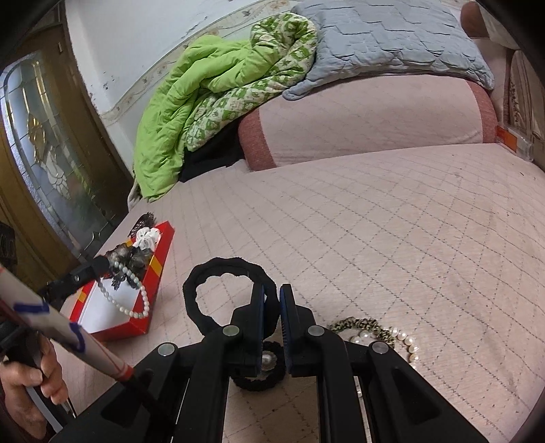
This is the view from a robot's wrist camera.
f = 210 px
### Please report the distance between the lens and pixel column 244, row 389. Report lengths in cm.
approximately 15.1 cm

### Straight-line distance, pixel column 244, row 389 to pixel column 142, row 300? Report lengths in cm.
approximately 19.1 cm

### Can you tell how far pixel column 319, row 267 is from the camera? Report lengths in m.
approximately 0.237 m

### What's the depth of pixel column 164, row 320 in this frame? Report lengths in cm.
approximately 24.8 cm

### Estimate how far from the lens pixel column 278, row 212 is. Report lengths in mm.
approximately 353 mm

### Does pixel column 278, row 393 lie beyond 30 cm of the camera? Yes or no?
no

